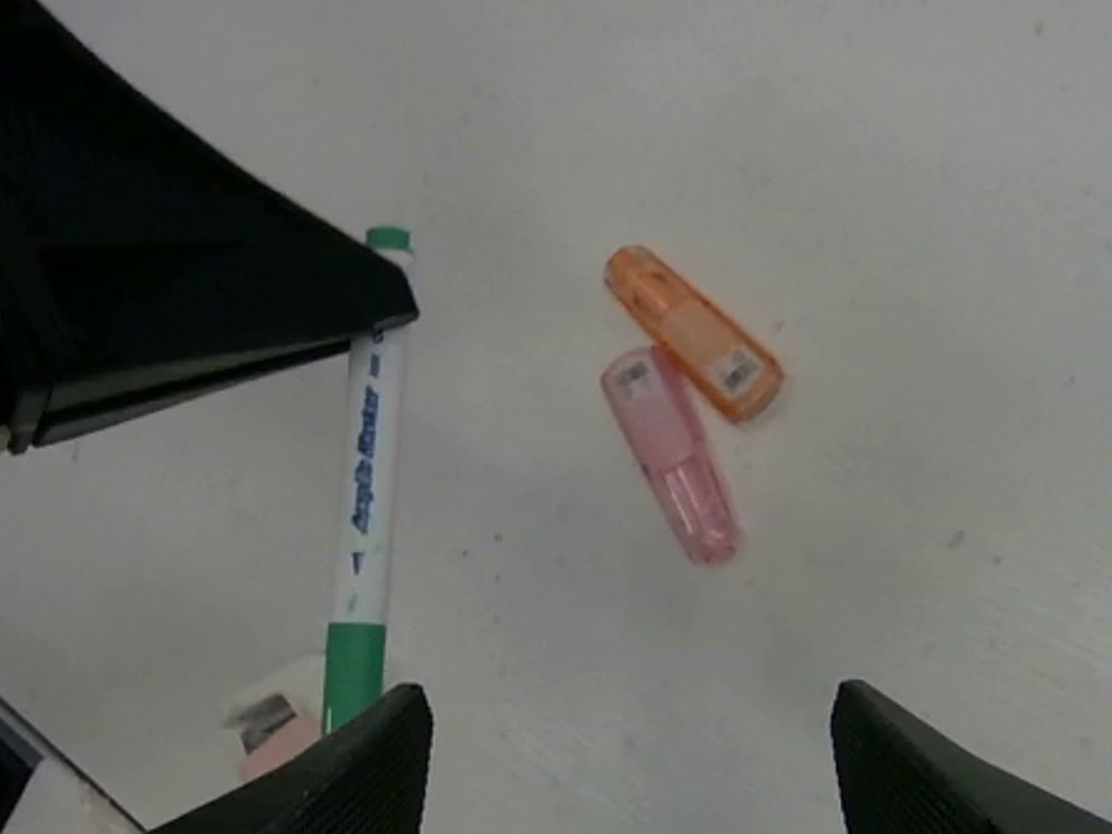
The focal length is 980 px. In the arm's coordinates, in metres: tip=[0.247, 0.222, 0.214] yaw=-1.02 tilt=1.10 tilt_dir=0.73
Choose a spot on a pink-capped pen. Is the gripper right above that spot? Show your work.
Pink-capped pen: at (648, 389)
Spot straight below the gripper: (836, 722)
Gap right in the picture ~ -0.061 m
Gap up in the picture ~ 0.120 m
Picture right, in the arm's axes = (cos(yaw), sin(yaw)) = (cos(-1.02), sin(-1.02)) = (0.523, -0.852)
Picture up, in the arm's axes = (-sin(yaw), cos(yaw)) = (0.852, 0.523)
Move = gap right * picture right + gap up * picture up = -0.061 * (0.523, -0.852) + 0.120 * (0.852, 0.523) = (0.070, 0.115) m
Goal = tip + move = (0.247, 0.222) + (0.070, 0.115) = (0.317, 0.337) m
Length of the move = sqrt(0.070**2 + 0.115**2) = 0.135 m
Lined up (within 0.02 m)? 0.135 >= 0.02, so no
